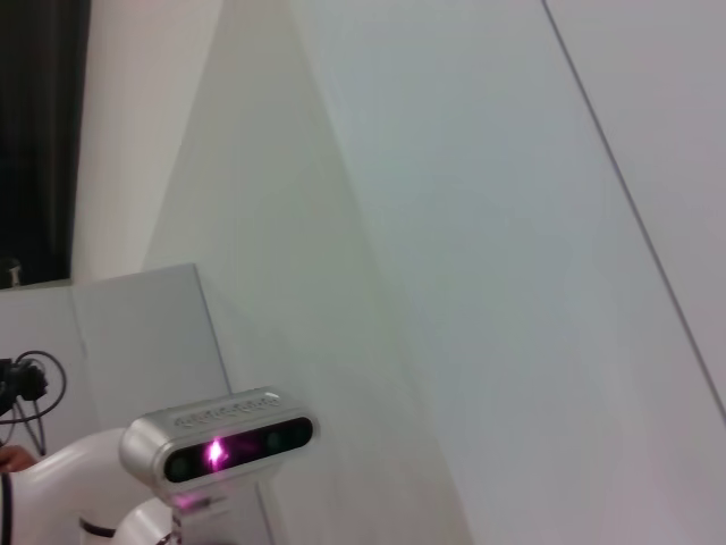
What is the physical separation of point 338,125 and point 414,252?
24.3cm

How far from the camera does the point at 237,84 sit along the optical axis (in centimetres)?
144.1

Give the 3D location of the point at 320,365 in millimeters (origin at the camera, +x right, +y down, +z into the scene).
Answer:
(-101, 182, 1374)

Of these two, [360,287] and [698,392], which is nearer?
[698,392]

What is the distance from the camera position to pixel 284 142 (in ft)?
4.227

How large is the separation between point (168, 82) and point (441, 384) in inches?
54.73

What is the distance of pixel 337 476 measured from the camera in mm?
1411

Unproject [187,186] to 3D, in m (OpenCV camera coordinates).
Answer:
(-0.523, -0.250, 1.970)

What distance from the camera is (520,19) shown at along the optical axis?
24.86 inches

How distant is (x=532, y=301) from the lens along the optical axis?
2.246ft

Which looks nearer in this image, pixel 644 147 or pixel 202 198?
pixel 644 147

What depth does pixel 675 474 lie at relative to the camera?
575 mm

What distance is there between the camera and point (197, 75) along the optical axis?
1667 mm

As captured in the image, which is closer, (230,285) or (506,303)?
(506,303)

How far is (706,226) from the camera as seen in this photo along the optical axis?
50.3 cm

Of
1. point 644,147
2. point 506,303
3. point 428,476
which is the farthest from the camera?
point 428,476

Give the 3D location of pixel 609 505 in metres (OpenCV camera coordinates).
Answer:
(0.224, 0.217, 0.649)

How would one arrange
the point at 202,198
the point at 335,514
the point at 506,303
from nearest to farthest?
the point at 506,303 < the point at 335,514 < the point at 202,198

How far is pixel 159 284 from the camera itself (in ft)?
7.177

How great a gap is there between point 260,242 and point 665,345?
3.570ft

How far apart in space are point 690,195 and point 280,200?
95.1 centimetres

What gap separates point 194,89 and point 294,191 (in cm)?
58.5

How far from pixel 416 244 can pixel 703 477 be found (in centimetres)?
41.6
